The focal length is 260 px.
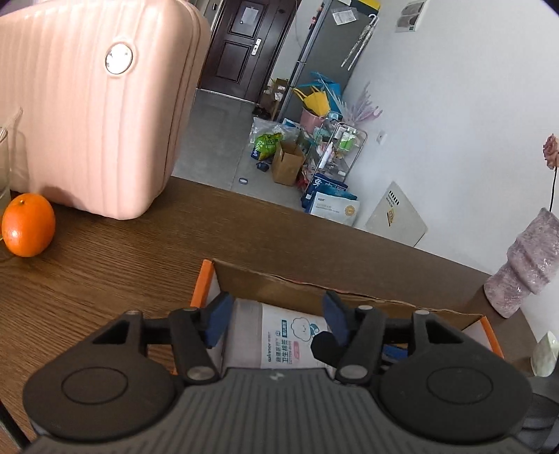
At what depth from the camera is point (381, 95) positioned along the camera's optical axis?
1.63 m

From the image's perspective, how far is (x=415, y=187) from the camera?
3.717 feet

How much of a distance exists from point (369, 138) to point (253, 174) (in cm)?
95.8

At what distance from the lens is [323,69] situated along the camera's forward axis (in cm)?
226.5

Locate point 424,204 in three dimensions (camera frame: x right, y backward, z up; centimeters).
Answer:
(66.2, -105.0, 13.1)

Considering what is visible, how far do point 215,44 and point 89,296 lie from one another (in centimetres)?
449.4

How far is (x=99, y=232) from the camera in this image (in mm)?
230

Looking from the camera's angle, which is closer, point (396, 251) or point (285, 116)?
point (396, 251)

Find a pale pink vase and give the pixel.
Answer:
[524, 265]

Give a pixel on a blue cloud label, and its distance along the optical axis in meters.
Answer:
(290, 339), 0.176 meters

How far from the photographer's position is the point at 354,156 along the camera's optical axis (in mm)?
1798

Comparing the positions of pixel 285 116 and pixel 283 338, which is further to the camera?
pixel 285 116

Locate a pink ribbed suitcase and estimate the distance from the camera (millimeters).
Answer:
(94, 105), 157 millimeters

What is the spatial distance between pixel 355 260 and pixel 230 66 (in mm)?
4338

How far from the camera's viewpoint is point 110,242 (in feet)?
0.75

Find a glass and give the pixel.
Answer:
(5, 168)

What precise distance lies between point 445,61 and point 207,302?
5.195ft

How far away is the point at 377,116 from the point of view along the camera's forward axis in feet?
5.35

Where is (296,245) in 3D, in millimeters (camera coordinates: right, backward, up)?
(23, -333, -15)

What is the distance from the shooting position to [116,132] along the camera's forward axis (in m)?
0.18

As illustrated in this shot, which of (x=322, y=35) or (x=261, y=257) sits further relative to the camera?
(x=322, y=35)
